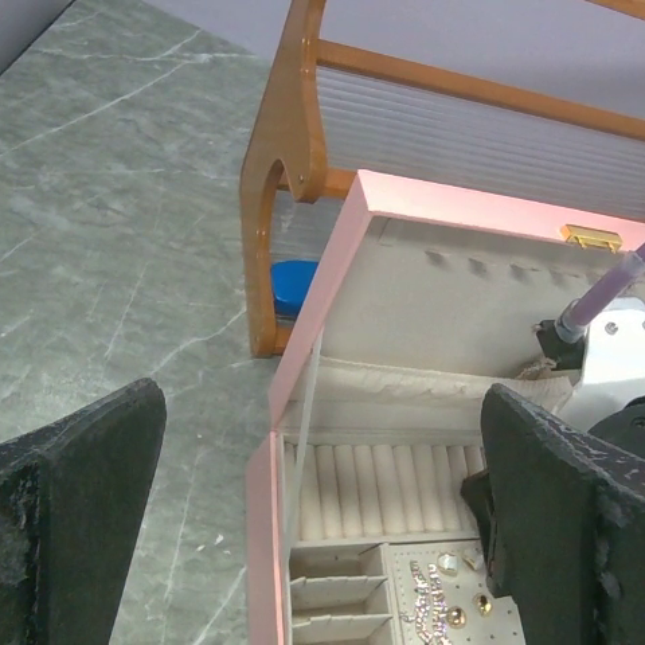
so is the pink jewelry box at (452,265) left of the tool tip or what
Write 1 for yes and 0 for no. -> 0
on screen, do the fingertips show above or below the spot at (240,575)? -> Above.
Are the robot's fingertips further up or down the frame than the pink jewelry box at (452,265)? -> Down.
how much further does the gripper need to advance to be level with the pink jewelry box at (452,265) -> Roughly 13.0 cm.
